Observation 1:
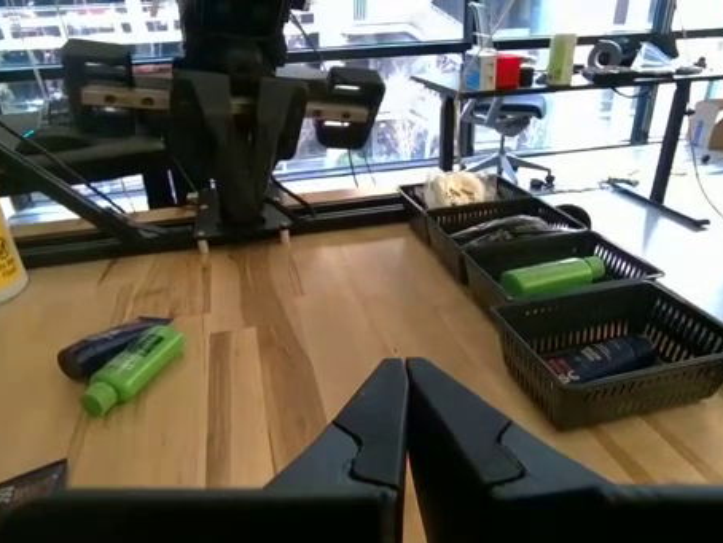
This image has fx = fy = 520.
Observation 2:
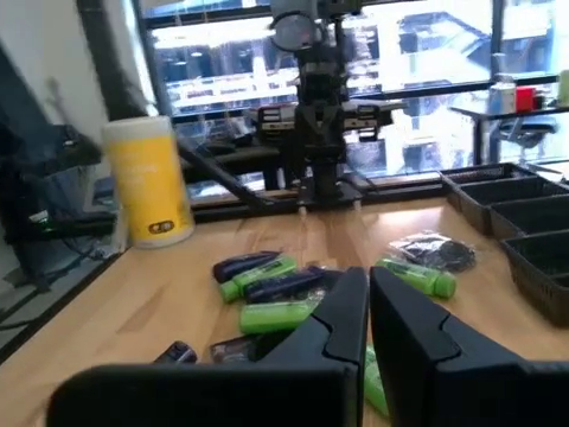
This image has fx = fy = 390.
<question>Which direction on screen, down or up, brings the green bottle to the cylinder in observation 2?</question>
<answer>up</answer>
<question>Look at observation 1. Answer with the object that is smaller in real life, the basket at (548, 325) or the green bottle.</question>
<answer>green bottle</answer>
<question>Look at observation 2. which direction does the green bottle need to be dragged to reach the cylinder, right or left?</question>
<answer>left</answer>
